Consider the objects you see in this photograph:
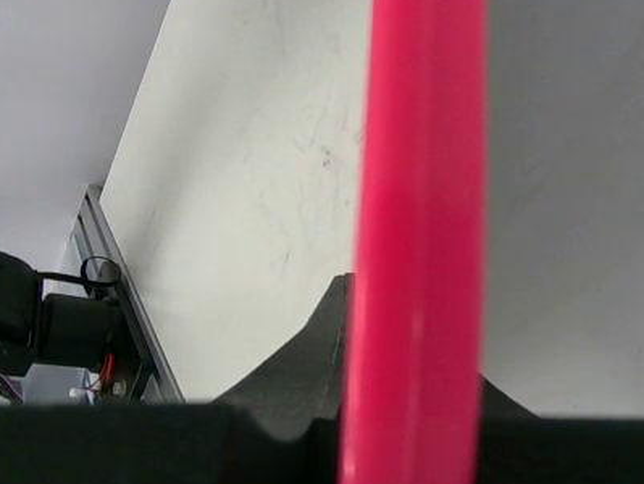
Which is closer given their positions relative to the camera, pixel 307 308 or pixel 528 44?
pixel 528 44

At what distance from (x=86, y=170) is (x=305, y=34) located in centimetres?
50.4

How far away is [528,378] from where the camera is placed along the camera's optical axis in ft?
0.737

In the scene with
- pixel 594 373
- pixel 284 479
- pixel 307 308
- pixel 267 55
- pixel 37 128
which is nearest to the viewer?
pixel 284 479

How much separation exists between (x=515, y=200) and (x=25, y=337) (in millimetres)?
432

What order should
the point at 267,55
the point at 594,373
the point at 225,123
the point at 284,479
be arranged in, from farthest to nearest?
1. the point at 225,123
2. the point at 267,55
3. the point at 594,373
4. the point at 284,479

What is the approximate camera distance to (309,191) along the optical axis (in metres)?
0.380

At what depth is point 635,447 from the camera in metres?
0.031

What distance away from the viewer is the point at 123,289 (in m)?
0.621

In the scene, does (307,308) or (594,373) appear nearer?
(594,373)

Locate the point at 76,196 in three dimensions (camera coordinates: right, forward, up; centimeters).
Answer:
(-31.8, 84.4, 6.1)

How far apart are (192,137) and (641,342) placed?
0.457 m

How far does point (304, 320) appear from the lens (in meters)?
0.355

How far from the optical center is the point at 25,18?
738mm

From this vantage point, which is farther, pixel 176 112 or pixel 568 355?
pixel 176 112

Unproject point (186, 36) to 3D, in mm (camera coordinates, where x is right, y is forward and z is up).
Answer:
(-139, 655, 213)

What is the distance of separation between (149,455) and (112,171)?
80.0cm

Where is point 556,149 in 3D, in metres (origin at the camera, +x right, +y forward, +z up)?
(0.090, 0.234, 0.036)

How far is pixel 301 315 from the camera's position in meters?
0.359

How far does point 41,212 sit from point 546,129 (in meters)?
0.742

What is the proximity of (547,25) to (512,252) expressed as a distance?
9.6cm

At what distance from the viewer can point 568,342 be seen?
21.3 centimetres

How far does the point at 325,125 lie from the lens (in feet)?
1.252
